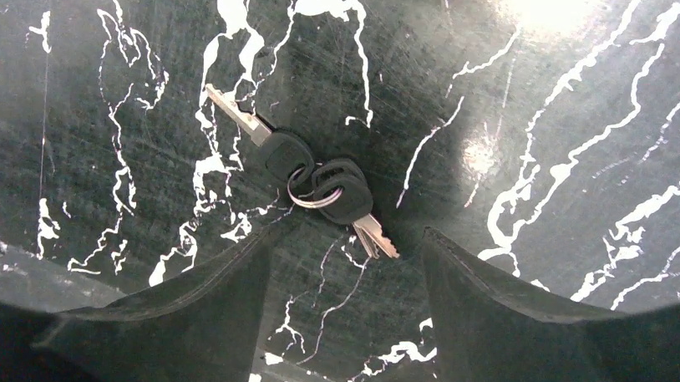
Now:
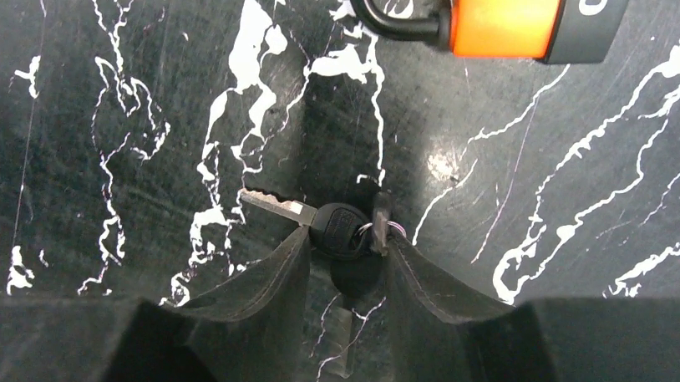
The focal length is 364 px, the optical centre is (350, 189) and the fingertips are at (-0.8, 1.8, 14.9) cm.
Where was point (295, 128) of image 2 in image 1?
[283, 71]
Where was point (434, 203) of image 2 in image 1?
[423, 144]
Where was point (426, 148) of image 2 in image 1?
[411, 86]
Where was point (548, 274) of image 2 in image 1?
[545, 218]
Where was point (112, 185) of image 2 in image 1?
[121, 136]
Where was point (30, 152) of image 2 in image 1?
[48, 106]
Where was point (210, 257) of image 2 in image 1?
[213, 206]
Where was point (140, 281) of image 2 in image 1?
[152, 231]
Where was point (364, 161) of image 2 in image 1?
[351, 102]
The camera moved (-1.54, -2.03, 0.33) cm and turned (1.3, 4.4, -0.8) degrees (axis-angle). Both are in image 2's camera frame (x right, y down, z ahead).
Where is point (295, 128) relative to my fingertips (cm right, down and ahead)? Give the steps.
In image 1: (283, 71)
Lens distortion: small
Corrected for the turn = (283, 71) rotated by (-1.3, -4.4, 0.8) degrees = (256, 77)
Shift in y = 77 - 128 = -51 px
Pixels from centre = 77 - 189 = -112 px
Depth = (focal length * move down - pixels from centre * move ahead) / shift = (364 * (-2.03) - (-112) * 0.33) / (-51) = (-738.92 - (-36.96)) / (-51) = -701.96 / (-51) = 13.8 cm
Right of the camera = (x - centre x) * depth / focal length = (295 - 350) * 13.8 / 364 = -2.1 cm
Down from the camera = (y - centre y) * depth / focal length = (128 - 189) * 13.8 / 364 = -2.3 cm
Offset = (right, down, depth) - fingertips = (-2.1, -2.3, 13.8) - (-0.8, 1.8, 14.9) = (-1.3, -4.1, -1.1) cm
Is that point where the fingertips would close? no
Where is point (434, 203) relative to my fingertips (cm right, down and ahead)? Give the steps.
In image 1: (423, 144)
Lens distortion: small
Corrected for the turn = (423, 144) rotated by (-1.3, -4.4, 0.8) degrees = (395, 154)
Shift in y = 154 - 203 = -49 px
Pixels from centre = 154 - 189 = -35 px
Depth = (focal length * move down - pixels from centre * move ahead) / shift = (364 * (-2.03) - (-35) * 0.33) / (-49) = (-738.92 - (-11.55)) / (-49) = -727.37 / (-49) = 14.8 cm
Right of the camera = (x - centre x) * depth / focal length = (434 - 350) * 14.8 / 364 = 3.4 cm
Down from the camera = (y - centre y) * depth / focal length = (203 - 189) * 14.8 / 364 = 0.6 cm
Offset = (right, down, depth) - fingertips = (3.4, 0.6, 14.8) - (-0.8, 1.8, 14.9) = (4.2, -1.2, -0.1) cm
Is that point where the fingertips would close? maybe
